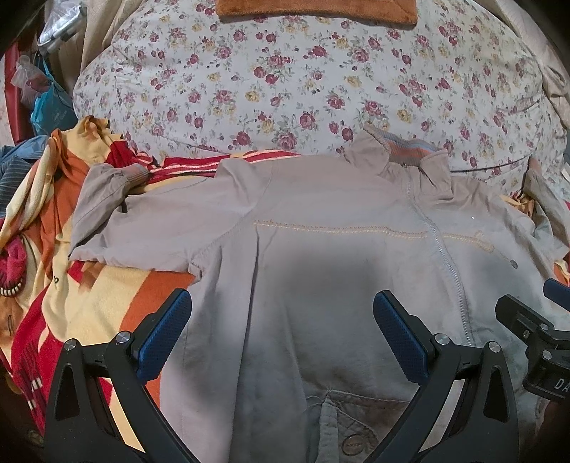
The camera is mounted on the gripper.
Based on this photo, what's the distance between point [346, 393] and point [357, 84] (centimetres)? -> roughly 41.0 centimetres
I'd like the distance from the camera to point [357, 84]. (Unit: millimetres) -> roughly 296 millimetres
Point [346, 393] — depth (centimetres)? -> roughly 10.1 centimetres
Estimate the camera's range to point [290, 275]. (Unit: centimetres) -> roughly 16.7 centimetres
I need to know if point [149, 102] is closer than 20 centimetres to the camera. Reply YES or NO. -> NO
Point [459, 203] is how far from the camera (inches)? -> roughly 10.1 inches
